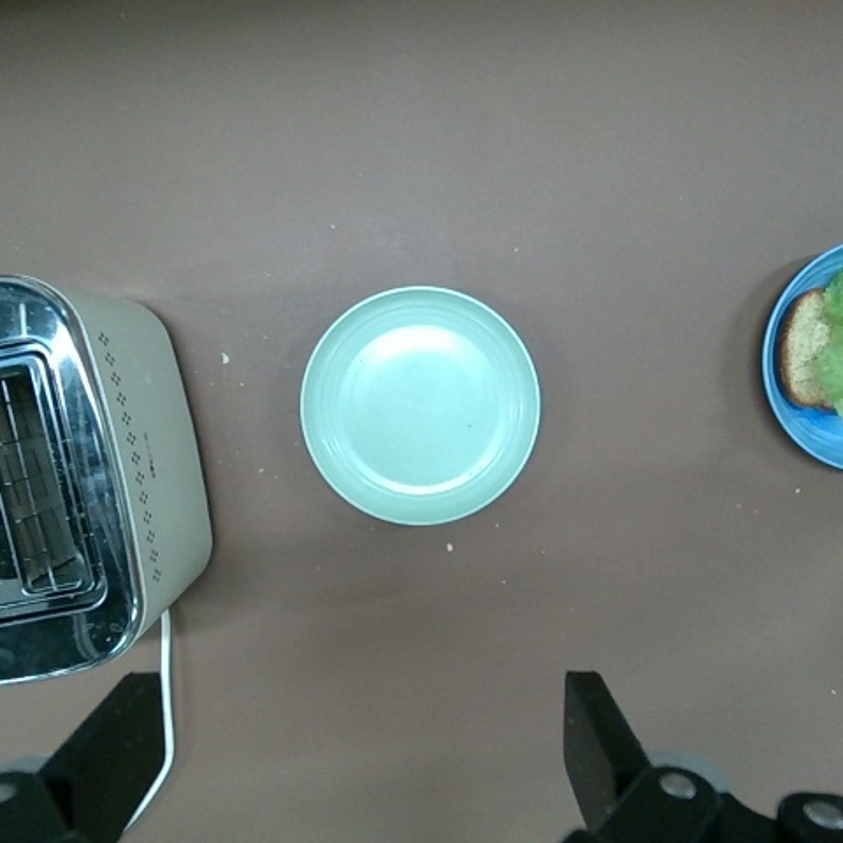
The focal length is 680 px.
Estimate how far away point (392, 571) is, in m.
0.601
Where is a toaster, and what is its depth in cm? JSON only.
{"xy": [58, 381], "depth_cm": 40.1}
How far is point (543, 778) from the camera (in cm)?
62.1
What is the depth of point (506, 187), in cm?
56.9
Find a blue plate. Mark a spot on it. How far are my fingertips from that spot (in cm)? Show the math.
Where the fingertips would meet: pixel (366, 686), depth ≈ 16.4 cm
Blue plate: pixel (422, 394), depth ≈ 57.9 cm
Forward = object depth - fingertip depth = 57.9 - 16.4 = 41.5 cm
Right of the fingertips ≈ 2.1 cm
Down from the fingertips ≈ -9.2 cm
Distance = √(forward² + right² + down²) = √(41.5² + 2.1² + (-9.2)²) = 42.6 cm
